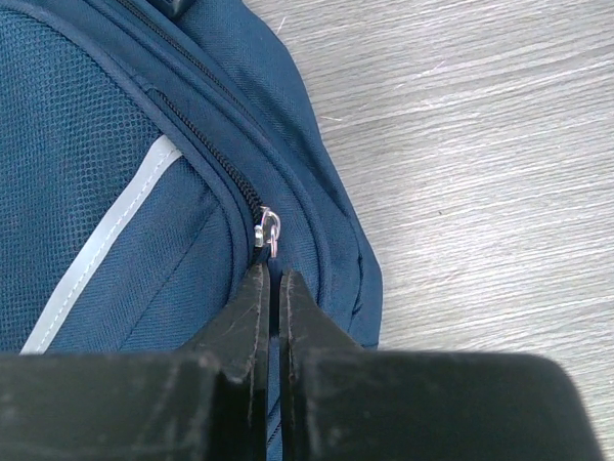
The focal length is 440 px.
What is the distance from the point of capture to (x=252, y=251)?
14.7 cm

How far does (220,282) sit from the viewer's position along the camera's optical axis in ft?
0.486

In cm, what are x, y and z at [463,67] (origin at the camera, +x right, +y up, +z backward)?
(9.0, 9.4, -25.9)

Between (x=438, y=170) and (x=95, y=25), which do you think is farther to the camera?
(x=438, y=170)

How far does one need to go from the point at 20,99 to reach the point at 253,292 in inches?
4.54

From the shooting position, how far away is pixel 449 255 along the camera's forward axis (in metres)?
0.271

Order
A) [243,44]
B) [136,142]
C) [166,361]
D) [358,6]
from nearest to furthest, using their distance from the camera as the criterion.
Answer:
[166,361]
[136,142]
[243,44]
[358,6]

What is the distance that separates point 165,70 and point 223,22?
0.040m

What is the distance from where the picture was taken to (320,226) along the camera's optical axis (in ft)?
0.540

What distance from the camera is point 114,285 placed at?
150 mm

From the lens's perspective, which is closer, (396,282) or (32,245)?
(32,245)

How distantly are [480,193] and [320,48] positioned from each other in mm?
127

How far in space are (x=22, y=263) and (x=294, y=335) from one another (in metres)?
0.125

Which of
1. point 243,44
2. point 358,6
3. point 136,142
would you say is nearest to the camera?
point 136,142

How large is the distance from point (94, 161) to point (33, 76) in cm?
3.9

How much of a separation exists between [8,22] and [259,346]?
153 millimetres

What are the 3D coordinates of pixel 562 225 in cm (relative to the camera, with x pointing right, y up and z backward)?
(15.2, 0.3, -27.0)

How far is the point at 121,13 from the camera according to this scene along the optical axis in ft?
0.521

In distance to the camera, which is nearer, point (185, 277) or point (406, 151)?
point (185, 277)

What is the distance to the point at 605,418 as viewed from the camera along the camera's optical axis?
0.283 metres

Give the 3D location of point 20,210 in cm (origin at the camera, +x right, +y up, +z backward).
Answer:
(-10.6, 0.7, -15.7)

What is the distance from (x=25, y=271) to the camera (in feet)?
0.519

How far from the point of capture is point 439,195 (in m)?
0.267
